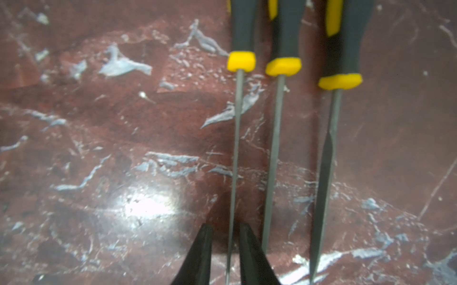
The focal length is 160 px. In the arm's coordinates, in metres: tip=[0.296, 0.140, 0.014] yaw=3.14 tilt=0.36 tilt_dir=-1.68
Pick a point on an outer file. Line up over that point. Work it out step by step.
Outer file: at (236, 138)
Spot straight below the gripper: (225, 228)
Error right in the image ~ 0.005 m
Error up in the image ~ 0.053 m
Image right, in the arm's axes = (cos(yaw), sin(yaw)) = (cos(3.14), sin(3.14)) = (-1.000, 0.002)
Image up, in the arm's axes = (-sin(yaw), cos(yaw)) = (-0.002, -1.000)
Move = error right * image right + error up * image up = 0.005 * (-1.000, 0.002) + 0.053 * (-0.002, -1.000) = (-0.005, -0.053) m
Goal = tip + move = (0.296, 0.140) + (-0.005, -0.053) = (0.291, 0.087) m
Length of the move = sqrt((-0.005)**2 + (-0.053)**2) = 0.053 m
Lined up before the move (within 0.02 m)? 0.053 >= 0.02, so no
